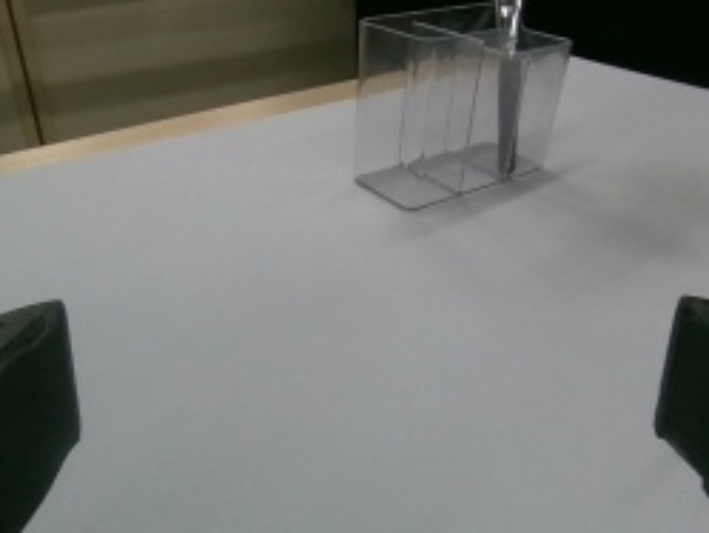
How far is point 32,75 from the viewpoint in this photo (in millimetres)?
1354

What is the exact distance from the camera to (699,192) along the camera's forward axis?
421mm

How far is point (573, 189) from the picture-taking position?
0.417 m

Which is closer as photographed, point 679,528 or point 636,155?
point 679,528

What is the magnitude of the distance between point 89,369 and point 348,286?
12.7 cm

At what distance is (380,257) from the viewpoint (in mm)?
333

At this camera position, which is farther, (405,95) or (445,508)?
(405,95)

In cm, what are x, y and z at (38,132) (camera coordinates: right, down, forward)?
(-75.0, -31.7, 141.3)

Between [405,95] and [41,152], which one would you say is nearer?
[405,95]

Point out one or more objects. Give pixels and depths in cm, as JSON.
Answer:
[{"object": "organizer", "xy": [457, 98], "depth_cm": 35.5}, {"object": "brush", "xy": [511, 55], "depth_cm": 36.4}]

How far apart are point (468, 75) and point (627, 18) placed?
80.7 cm

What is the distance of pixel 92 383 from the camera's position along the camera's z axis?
240mm

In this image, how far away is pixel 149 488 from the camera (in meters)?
0.200

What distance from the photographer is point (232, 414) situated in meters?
0.232

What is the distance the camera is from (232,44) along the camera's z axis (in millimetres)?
1634

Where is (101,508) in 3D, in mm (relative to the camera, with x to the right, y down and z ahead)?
(-83, 79, 193)

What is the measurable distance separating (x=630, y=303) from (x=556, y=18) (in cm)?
95.0

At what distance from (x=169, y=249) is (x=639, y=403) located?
0.235 meters
